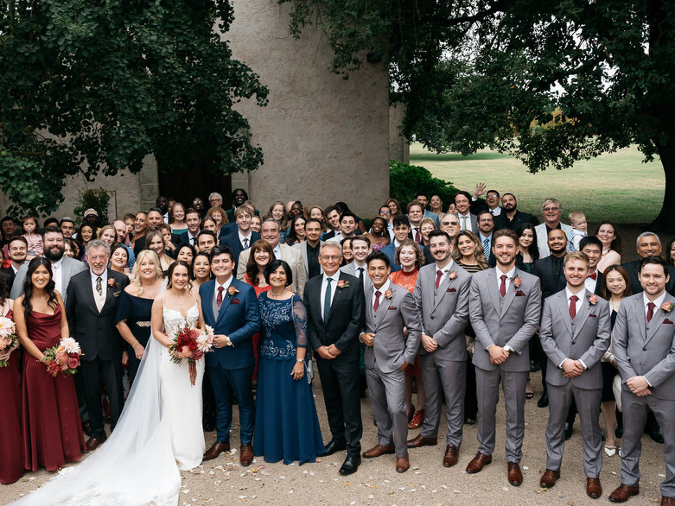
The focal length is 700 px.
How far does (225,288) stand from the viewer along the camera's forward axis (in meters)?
6.94

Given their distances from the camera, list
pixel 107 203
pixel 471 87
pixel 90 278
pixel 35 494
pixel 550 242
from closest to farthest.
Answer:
pixel 35 494 → pixel 90 278 → pixel 550 242 → pixel 471 87 → pixel 107 203

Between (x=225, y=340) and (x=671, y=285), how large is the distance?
4675mm

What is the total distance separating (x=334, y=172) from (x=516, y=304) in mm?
13292

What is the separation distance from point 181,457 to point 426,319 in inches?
110

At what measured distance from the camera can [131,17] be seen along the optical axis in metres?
11.4

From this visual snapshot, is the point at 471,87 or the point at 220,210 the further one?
the point at 471,87

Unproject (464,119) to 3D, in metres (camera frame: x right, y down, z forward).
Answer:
(2.40, -2.55, 13.53)

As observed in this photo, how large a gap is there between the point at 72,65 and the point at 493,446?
9.50m

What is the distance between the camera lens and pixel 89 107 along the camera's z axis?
12.4 metres

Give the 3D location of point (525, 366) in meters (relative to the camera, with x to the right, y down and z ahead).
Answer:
(1.70, 1.03, 6.58)

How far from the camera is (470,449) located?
7.25 m

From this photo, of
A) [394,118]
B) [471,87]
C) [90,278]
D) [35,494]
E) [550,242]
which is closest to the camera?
[35,494]

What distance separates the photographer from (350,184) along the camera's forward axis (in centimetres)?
1964

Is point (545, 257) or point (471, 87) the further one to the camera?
point (471, 87)

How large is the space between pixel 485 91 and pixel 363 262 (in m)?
6.35

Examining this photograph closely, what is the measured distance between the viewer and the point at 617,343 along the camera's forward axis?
625cm

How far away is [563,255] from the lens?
8.46 metres

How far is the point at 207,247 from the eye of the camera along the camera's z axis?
8583 mm

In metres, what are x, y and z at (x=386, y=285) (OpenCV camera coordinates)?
(0.46, 0.31, 6.75)

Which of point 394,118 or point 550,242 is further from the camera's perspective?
point 394,118

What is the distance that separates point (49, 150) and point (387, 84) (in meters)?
9.52

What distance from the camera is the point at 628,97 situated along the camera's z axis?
12.0 meters
